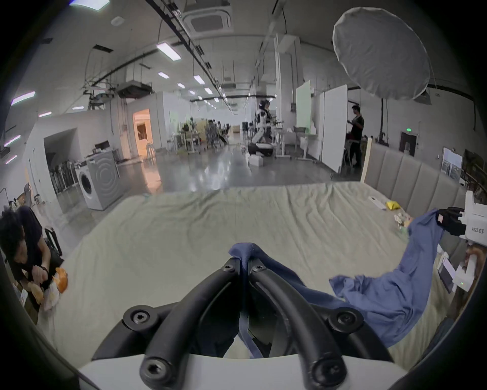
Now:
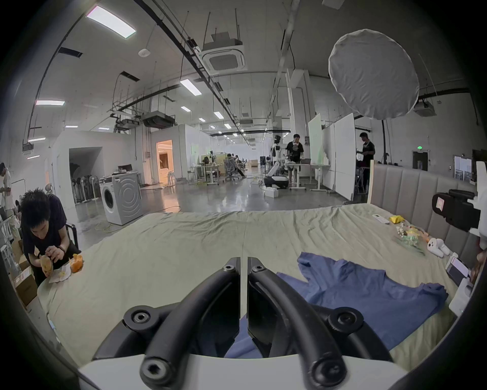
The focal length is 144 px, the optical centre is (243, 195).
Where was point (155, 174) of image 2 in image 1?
[134, 147]
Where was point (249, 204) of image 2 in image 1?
[232, 172]
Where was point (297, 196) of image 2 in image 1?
[282, 165]
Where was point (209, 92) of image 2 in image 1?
[189, 55]
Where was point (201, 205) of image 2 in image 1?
[183, 176]
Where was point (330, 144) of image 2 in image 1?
[318, 113]
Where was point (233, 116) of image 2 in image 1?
[214, 81]
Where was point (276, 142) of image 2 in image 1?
[261, 107]
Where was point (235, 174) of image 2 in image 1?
[216, 140]
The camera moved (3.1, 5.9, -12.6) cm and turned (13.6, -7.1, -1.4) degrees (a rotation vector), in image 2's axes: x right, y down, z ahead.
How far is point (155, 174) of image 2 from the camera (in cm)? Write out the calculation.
Match in image 1: (134, 147)
Lens distortion: too large to triangulate
Estimated depth ~ 667.9 cm
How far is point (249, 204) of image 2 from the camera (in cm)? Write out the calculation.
Match in image 1: (232, 172)
Lens distortion: small
Without the rotation = (232, 172) rotated by (-13.6, 7.1, 1.4) degrees = (250, 206)
Disparity in y = 206 - 204 = 2 px, too small to triangulate
Estimated depth ~ 293.8 cm
